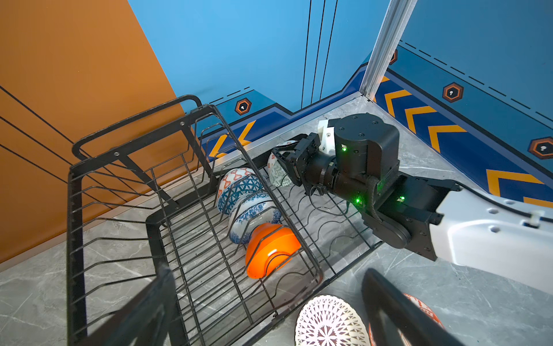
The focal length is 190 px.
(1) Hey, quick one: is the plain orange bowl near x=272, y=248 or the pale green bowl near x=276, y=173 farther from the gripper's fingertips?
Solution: The pale green bowl
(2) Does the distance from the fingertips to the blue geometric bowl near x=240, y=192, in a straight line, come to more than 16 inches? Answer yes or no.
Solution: No
